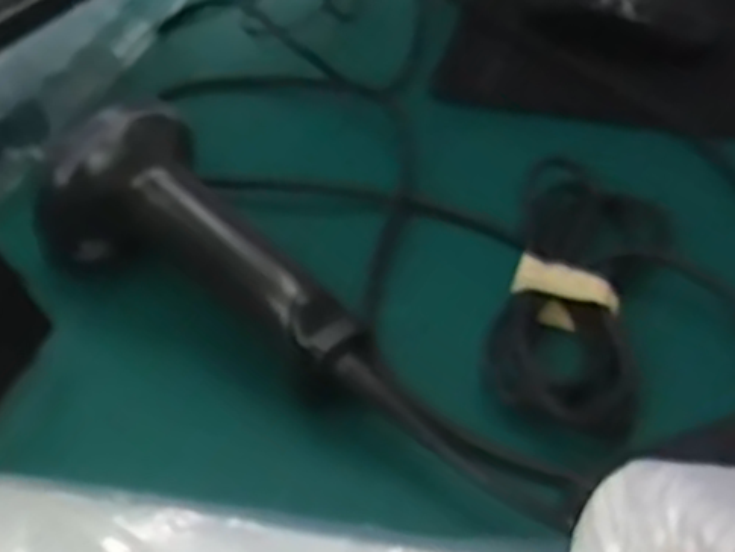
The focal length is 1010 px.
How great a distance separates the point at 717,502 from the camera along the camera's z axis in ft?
0.732

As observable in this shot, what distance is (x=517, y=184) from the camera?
0.467m

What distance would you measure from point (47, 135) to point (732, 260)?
34.0cm

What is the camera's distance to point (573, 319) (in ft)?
1.350

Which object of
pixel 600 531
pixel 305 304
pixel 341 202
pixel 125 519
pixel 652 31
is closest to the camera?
pixel 600 531

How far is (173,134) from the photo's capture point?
424 millimetres

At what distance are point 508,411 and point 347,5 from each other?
332mm

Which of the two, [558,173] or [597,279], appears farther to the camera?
[558,173]

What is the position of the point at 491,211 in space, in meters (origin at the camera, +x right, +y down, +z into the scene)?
(0.057, -0.029, 0.461)

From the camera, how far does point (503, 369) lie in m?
0.377

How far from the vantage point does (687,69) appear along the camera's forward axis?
541mm

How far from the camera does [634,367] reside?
15.02 inches

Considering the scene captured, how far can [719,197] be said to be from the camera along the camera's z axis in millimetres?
458

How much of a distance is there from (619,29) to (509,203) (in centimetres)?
15.4

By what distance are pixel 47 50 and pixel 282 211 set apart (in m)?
0.201

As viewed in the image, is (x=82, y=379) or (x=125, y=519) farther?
(x=82, y=379)

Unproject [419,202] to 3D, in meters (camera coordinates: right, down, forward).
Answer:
(0.024, -0.035, 0.476)

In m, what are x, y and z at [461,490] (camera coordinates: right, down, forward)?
(0.033, 0.076, 0.356)

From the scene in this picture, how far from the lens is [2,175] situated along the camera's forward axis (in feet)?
1.652

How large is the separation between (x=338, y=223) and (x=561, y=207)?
0.338 feet

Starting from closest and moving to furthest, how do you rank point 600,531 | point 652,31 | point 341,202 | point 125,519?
point 600,531, point 125,519, point 341,202, point 652,31

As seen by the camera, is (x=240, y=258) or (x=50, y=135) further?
(x=50, y=135)

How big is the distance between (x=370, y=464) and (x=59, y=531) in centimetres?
11.0
